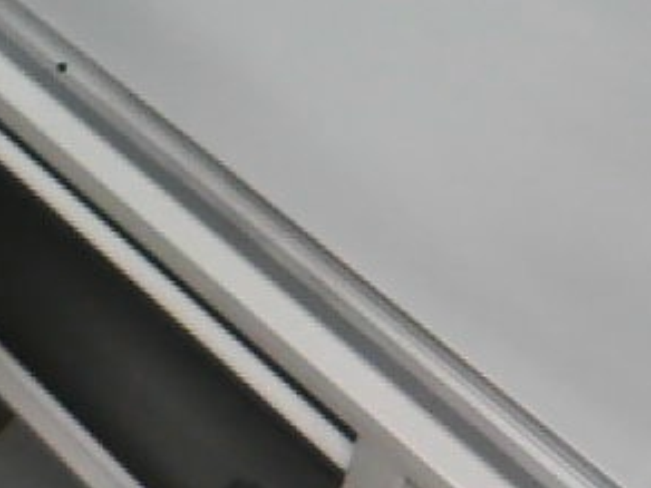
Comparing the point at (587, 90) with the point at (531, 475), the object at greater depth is the point at (531, 475).
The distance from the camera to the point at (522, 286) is 10.4 in.
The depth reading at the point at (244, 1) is 10.7 in.
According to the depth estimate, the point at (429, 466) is 14.1 in from the camera.
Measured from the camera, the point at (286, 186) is 12.1 in away.
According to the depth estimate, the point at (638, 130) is 8.4 in from the camera.
